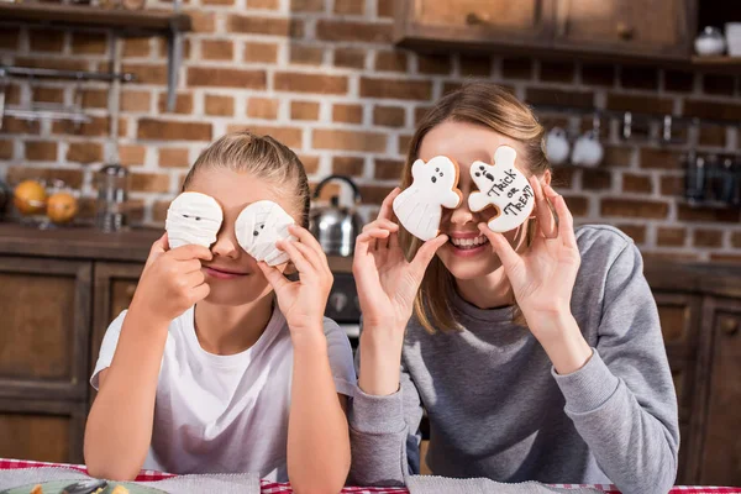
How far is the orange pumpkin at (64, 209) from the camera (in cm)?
236.5
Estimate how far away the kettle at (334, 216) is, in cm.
215.8
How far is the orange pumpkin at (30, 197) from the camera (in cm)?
236.7
